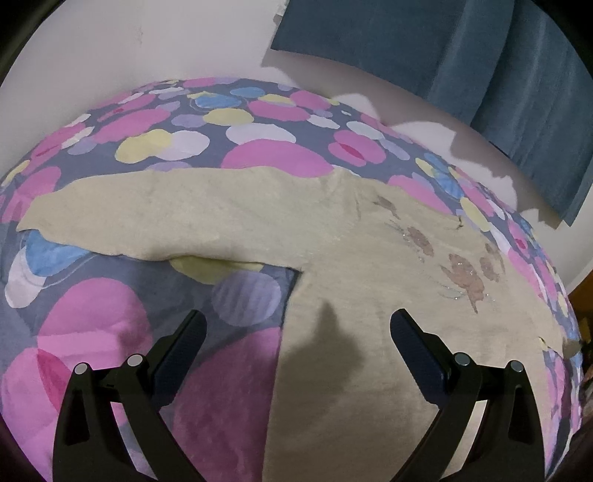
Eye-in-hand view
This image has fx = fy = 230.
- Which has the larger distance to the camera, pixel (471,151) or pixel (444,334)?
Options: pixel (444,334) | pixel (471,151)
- pixel (471,151)
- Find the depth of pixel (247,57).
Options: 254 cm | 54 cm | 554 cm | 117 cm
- 54 cm
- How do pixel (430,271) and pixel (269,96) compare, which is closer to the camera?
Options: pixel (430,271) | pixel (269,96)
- pixel (430,271)
